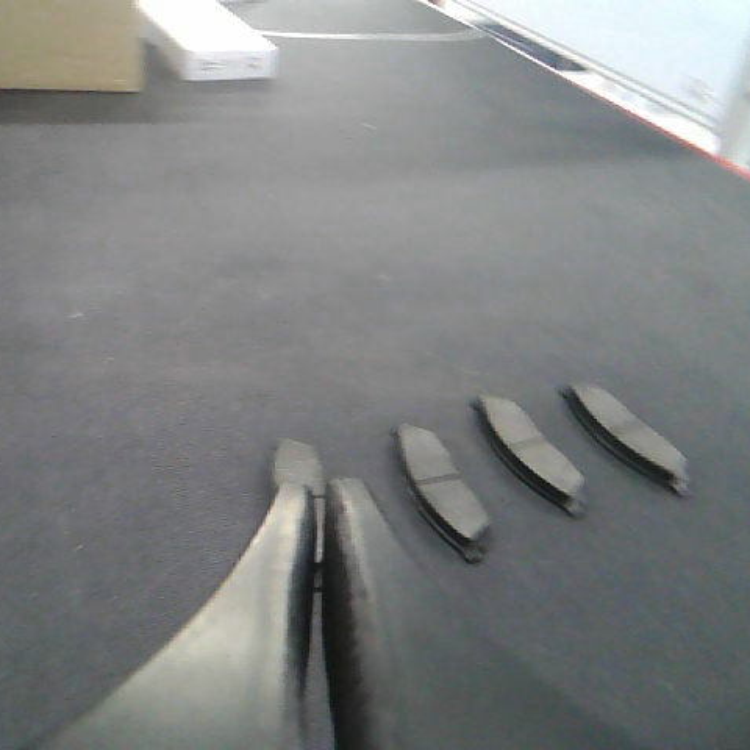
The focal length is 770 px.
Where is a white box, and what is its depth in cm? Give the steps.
Pixel: (208, 46)
Endpoints: (153, 40), (267, 40)
Span in pixels = 267 - 153 = 114 px
Actual span ≈ 18.4 cm
Distance = focal length · actual span / span in pixels = 770 · 18.4 / 114 = 124.3 cm
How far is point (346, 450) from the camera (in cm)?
52.5
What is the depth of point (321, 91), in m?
1.186
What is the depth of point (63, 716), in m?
0.355
